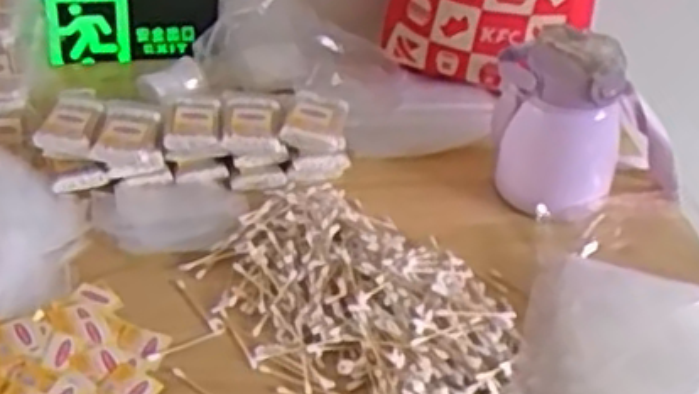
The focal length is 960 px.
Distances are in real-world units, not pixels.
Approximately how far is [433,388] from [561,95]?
30.4cm

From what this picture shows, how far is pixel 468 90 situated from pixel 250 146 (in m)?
0.285

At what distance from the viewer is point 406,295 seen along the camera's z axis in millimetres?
816

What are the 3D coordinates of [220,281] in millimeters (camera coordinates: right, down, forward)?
(-117, 76, 868)

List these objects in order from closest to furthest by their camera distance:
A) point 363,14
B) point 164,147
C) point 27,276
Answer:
point 27,276
point 164,147
point 363,14

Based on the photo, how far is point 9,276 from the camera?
0.840 metres

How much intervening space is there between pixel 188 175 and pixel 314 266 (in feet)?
0.646

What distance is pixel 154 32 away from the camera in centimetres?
115.0

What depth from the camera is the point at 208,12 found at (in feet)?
3.755

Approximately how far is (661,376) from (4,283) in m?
0.539

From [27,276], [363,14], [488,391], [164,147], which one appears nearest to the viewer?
[488,391]

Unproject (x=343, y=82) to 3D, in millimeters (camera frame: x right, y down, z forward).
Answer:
(-7, -120, 1007)

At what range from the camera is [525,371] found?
0.795 metres

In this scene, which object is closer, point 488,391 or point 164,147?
point 488,391

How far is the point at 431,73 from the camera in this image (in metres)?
1.119

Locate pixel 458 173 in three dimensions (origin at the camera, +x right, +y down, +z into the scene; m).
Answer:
(0.109, -0.026, 1.028)

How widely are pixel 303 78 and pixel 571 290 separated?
1.161ft

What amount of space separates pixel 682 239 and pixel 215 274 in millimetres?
428

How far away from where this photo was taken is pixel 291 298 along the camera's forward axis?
0.838 metres

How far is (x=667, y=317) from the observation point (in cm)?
81.3

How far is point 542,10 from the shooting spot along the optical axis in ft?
3.434
